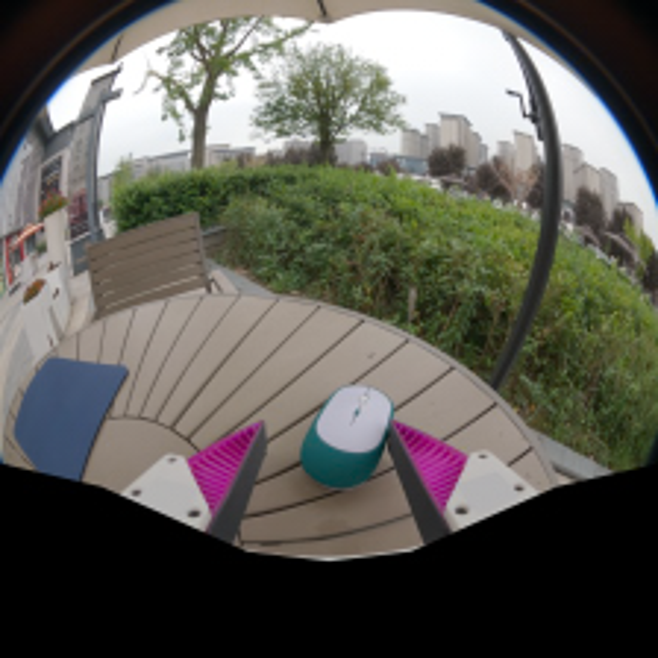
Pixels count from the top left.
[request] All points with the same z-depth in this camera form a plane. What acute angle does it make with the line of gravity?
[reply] 34 deg.
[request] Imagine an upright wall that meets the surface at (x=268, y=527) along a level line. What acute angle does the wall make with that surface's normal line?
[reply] 0 deg.
